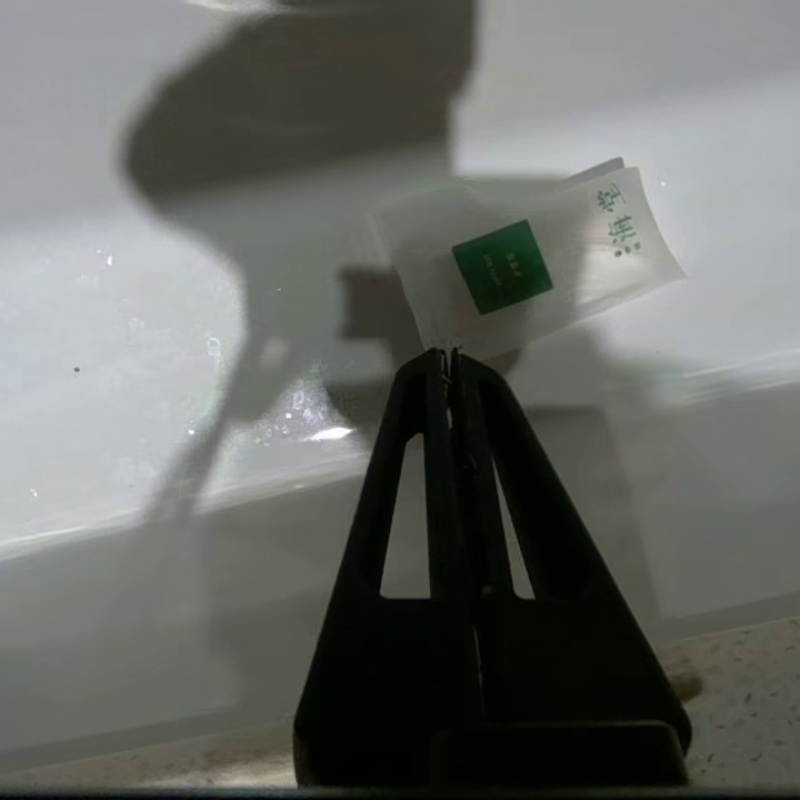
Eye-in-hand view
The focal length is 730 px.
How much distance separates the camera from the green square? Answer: 251 mm.
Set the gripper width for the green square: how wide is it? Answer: 28 mm.
